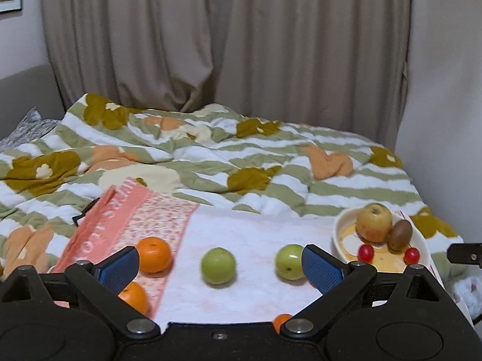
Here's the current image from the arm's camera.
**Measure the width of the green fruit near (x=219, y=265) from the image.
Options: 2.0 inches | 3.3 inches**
2.0 inches

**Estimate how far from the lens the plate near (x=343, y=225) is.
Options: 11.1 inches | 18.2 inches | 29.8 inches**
18.2 inches

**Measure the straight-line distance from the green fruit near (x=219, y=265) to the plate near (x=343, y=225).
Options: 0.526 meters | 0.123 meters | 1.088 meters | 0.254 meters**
0.254 meters

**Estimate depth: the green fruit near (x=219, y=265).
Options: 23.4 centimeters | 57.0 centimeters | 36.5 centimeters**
36.5 centimeters

